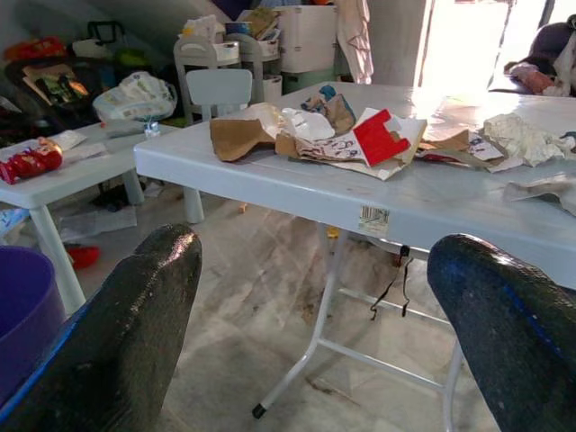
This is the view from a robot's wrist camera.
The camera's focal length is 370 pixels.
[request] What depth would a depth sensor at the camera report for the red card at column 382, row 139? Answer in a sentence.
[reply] The depth is 48.2 cm.
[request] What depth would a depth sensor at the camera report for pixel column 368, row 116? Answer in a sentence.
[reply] The depth is 54.0 cm.
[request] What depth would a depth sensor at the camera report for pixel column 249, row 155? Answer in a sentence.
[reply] The depth is 51.2 cm.
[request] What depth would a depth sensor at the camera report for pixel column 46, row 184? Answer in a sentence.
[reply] The depth is 106.0 cm.
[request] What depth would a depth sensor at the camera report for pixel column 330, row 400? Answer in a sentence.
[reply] The depth is 95.6 cm.
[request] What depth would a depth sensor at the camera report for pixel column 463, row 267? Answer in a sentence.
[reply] The depth is 8.8 cm.
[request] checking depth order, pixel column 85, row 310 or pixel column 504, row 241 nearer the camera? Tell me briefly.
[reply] Pixel column 85, row 310, it seems.
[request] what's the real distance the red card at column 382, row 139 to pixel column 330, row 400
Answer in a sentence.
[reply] My estimate is 75.0 cm.
